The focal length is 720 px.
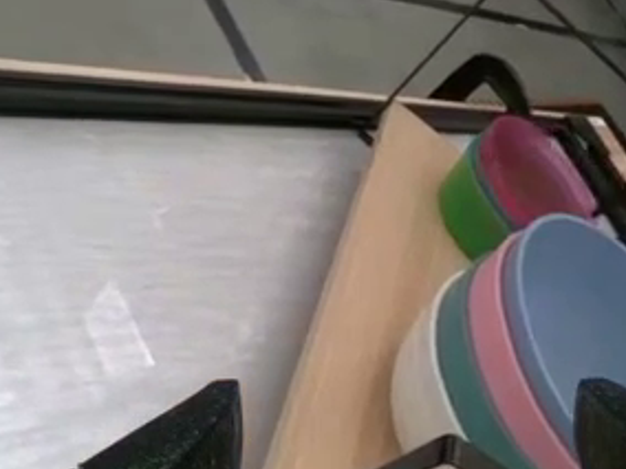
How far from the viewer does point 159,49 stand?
1799 millimetres

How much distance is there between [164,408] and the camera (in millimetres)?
367

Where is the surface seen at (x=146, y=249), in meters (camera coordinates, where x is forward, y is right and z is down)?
(0.416, -0.095, 0.010)

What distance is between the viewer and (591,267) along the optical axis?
0.377 metres

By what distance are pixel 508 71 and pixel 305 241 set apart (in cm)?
39.9

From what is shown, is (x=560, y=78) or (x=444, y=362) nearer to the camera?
(x=444, y=362)

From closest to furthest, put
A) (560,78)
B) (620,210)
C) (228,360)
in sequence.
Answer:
(228,360) → (620,210) → (560,78)

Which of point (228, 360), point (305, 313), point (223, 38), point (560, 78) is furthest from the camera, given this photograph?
point (560, 78)

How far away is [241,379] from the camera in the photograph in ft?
1.327

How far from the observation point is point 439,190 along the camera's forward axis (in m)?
0.547

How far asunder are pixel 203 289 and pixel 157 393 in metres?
0.076

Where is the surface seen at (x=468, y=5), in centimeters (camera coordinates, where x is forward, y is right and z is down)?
(313.9, 67.7, -98.7)

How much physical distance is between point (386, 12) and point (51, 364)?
8.205 ft

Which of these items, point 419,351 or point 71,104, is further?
point 71,104

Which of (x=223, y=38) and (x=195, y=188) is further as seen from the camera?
(x=223, y=38)

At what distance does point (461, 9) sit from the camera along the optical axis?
10.152 feet

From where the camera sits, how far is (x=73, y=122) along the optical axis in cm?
43.8

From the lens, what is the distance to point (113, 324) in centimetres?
37.6

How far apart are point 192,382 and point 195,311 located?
4.4 centimetres

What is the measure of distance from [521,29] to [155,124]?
318.5 cm

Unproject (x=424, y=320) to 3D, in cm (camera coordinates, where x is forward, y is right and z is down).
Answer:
(35.2, 5.6, 4.3)

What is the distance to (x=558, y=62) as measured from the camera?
11.178 feet

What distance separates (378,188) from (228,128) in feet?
0.374
